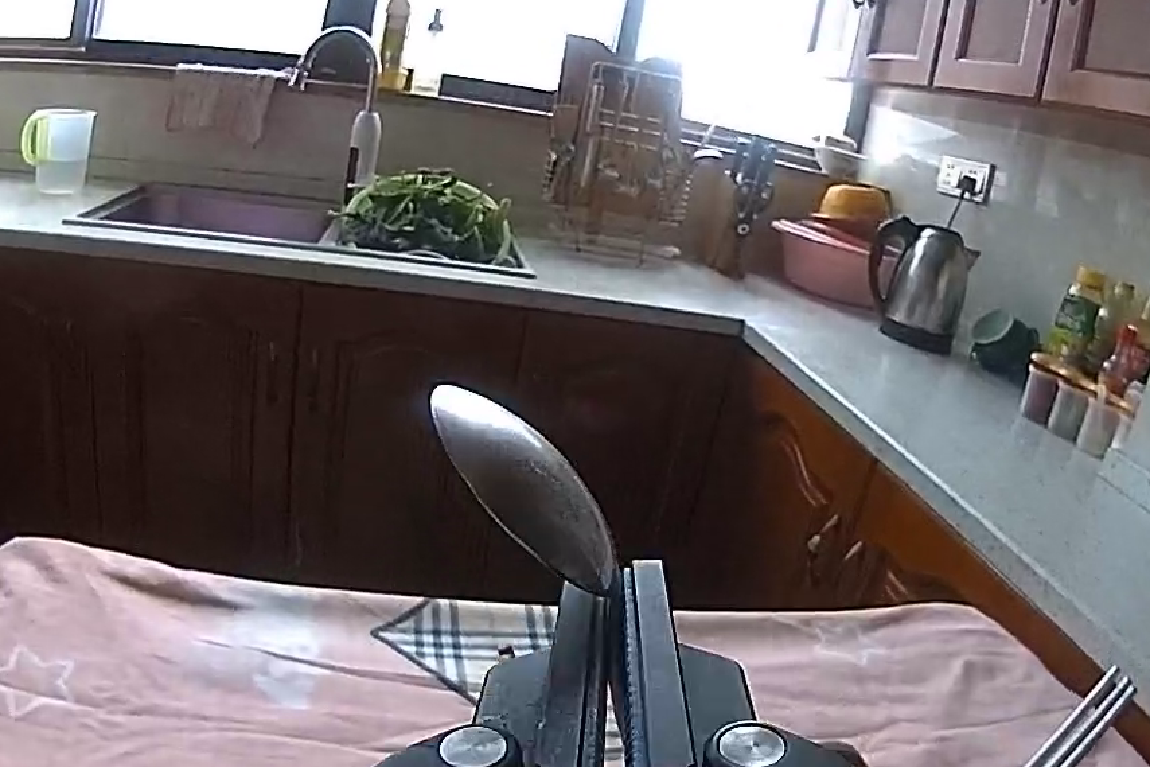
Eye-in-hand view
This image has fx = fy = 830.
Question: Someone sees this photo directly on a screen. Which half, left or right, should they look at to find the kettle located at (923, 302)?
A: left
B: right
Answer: B

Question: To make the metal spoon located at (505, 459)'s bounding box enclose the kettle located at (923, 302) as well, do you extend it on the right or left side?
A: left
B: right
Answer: B

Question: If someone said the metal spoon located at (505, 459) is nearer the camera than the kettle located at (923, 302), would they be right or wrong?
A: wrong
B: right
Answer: B

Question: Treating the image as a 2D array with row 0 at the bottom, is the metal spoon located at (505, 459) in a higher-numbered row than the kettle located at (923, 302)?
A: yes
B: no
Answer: B

